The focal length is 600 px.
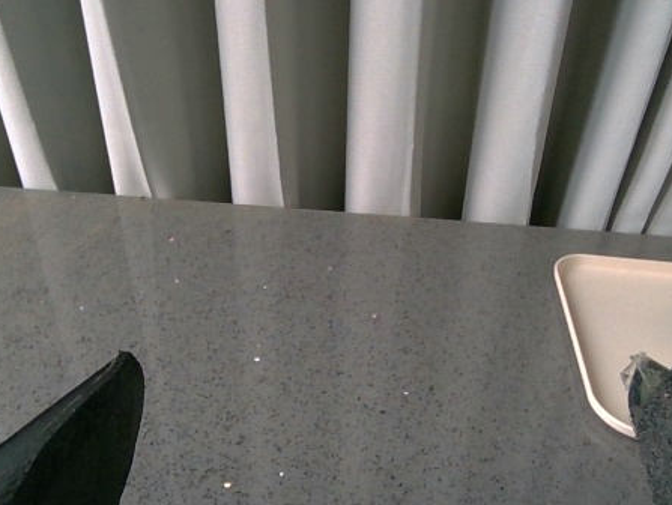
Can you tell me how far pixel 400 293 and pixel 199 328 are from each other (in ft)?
0.582

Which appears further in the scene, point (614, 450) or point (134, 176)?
point (134, 176)

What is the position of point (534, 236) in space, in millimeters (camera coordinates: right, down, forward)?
(208, -17, 631)

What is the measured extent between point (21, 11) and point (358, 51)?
336 mm

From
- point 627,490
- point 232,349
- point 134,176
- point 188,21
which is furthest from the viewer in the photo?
point 134,176

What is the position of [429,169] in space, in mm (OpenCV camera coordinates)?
(100, -90, 649)

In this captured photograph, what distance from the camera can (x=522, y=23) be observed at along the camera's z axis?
1.766ft

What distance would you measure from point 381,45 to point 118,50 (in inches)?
9.91

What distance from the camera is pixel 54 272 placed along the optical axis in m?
0.553

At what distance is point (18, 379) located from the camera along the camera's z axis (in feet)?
1.423

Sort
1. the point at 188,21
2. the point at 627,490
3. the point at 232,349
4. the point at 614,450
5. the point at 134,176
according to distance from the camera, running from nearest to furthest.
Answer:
the point at 627,490
the point at 614,450
the point at 232,349
the point at 188,21
the point at 134,176

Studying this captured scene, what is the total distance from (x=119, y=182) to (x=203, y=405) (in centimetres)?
36.2

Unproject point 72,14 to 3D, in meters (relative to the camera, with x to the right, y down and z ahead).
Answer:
(-0.272, -0.246, 0.610)

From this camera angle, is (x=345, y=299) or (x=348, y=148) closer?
(x=345, y=299)

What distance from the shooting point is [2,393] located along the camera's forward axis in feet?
1.384

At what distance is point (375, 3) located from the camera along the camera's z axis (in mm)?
536

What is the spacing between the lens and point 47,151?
669mm

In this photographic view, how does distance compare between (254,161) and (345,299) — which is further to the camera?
(254,161)

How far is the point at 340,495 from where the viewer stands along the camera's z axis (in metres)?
0.358

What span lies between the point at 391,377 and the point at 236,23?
35.2 centimetres

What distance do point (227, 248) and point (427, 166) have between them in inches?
9.03

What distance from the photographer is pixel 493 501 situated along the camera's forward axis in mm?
358

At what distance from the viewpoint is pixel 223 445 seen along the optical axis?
387 mm
